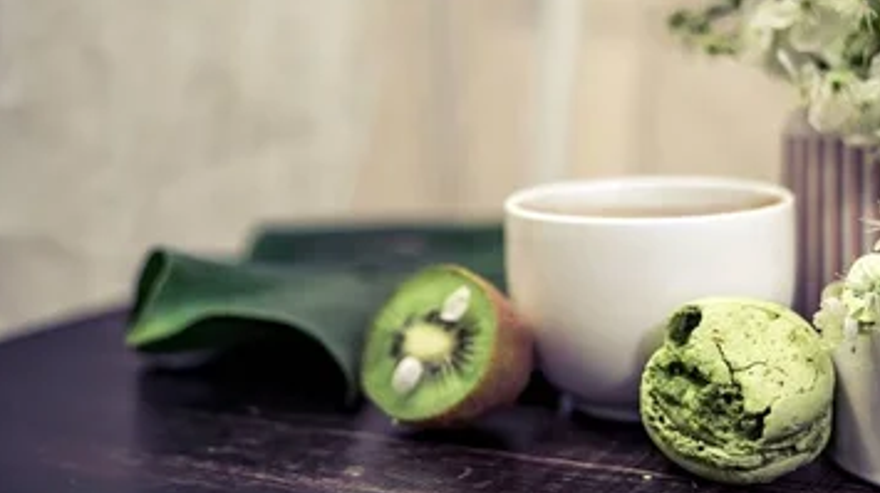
1. I'm curious how long the cup rim at <648, 182> is. Give it in millimetres. No need to be exact.
about 86 mm
2. Determine the physical width of the green macaron at <739, 390>. Give it in millimetres. No need to be exact.
about 50 mm
3. Does the halved kiwi at <444, 350> measure less than 20 mm from side to side?
no
